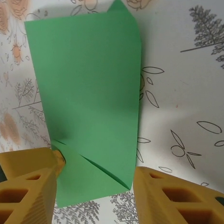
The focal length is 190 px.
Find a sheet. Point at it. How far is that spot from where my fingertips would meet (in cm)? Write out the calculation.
Where the fingertips would meet: at (95, 177), depth ≈ 9.4 cm
Sheet: at (89, 80), depth ≈ 11.6 cm
Ahead = object depth - fingertip depth = 11.6 - 9.4 = 2.2 cm
Right of the fingertips ≈ -0.3 cm
Down from the fingertips ≈ -5.1 cm
Total distance = sqrt(ahead^2 + right^2 + down^2) = sqrt(2.2^2 + (-0.3)^2 + (-5.1)^2) = 5.6 cm
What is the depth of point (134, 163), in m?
0.118
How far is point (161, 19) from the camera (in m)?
0.082
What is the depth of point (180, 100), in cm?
8.7
